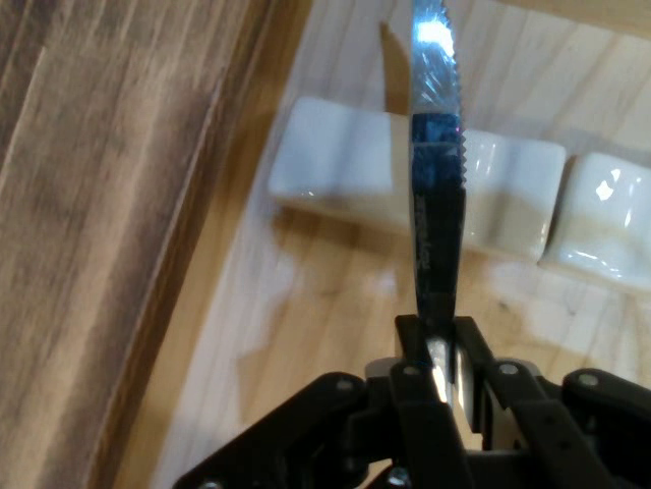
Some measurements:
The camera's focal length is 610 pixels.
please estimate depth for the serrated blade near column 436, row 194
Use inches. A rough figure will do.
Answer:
6 in
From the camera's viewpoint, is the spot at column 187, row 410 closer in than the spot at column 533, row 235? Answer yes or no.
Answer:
no
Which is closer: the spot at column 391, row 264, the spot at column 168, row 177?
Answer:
the spot at column 168, row 177
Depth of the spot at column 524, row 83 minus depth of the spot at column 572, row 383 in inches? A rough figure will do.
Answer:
4 in
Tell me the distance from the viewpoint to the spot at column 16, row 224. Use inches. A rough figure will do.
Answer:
6 in
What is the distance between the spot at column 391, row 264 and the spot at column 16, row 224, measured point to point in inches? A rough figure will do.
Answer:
5 in
